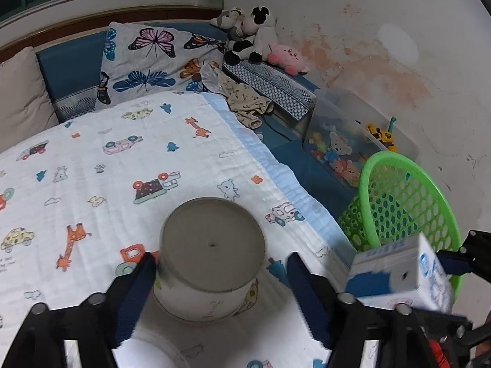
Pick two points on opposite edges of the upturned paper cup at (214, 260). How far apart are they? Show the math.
Real size ~ 5.0 cm
Opposite edges: (158, 254), (262, 266)
Apparent size = sqrt((262 - 158)**2 + (266 - 254)**2) = 105 px
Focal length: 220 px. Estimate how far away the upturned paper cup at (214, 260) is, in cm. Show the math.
Depth = focal length * real size / apparent size = 220 * 5.0 / 105 = 10.5 cm
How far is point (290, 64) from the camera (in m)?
0.855
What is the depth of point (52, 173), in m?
0.211
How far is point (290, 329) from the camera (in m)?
0.152
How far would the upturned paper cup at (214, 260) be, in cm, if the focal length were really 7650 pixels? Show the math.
Depth = focal length * real size / apparent size = 7650 * 5.0 / 105 = 364.3 cm
